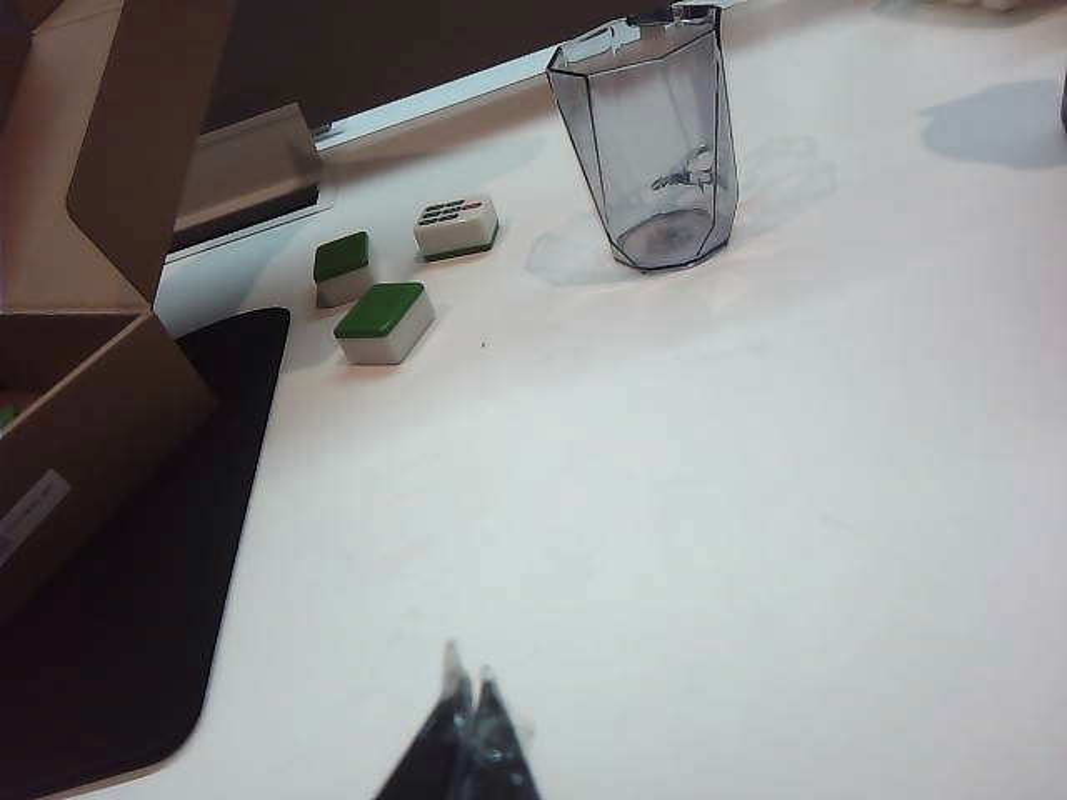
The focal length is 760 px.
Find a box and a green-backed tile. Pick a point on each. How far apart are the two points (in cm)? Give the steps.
Box: at (105, 82), depth ≈ 32.8 cm
Green-backed tile: at (339, 257), depth ≈ 45.1 cm
Difference across the image ≈ 8.6 cm
Depth difference = 45.1 − 32.8 = 12.3 cm
Distance = √(difference across the image² + depth difference²) = √(8.6² + 12.3²) = 15.0 cm
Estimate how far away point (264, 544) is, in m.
0.30
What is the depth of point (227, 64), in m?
0.64
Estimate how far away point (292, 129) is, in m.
0.64
